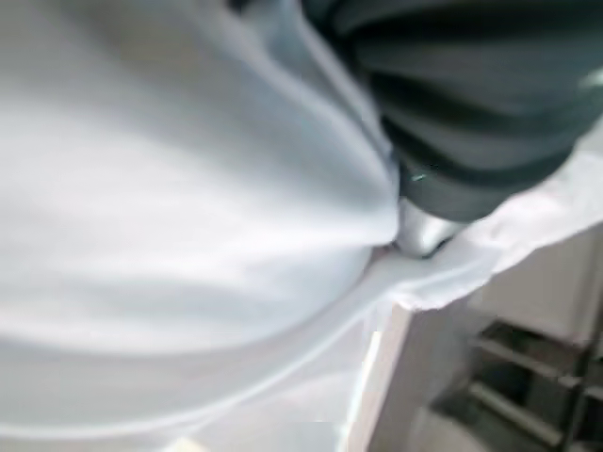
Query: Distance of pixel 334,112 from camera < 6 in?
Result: yes
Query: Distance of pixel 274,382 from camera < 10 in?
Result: yes
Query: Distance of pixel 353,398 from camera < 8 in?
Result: yes
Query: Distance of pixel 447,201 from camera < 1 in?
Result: no
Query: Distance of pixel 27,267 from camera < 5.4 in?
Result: yes
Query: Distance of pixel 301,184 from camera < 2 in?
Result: no
